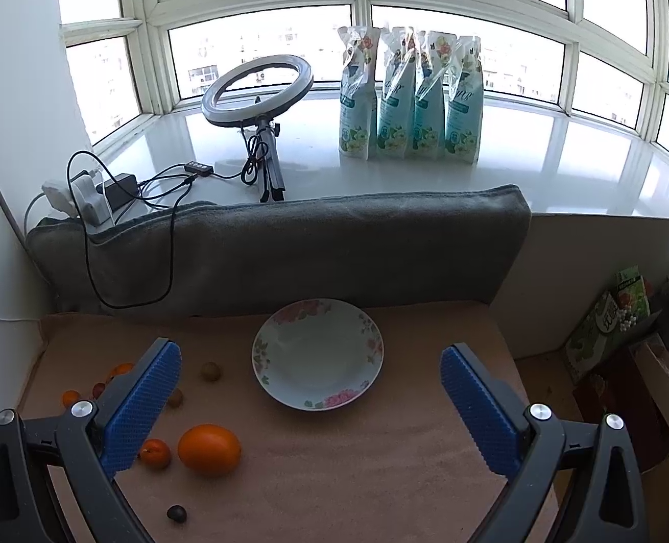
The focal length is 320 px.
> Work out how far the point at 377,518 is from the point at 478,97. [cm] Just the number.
59.6
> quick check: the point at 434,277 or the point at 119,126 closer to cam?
point at 434,277
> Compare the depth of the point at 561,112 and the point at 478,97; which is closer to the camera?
point at 478,97
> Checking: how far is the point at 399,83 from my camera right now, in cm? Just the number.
41.5
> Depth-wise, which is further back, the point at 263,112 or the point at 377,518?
point at 263,112
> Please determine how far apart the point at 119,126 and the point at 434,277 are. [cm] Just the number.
97.3
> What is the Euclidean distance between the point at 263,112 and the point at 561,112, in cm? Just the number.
124.9
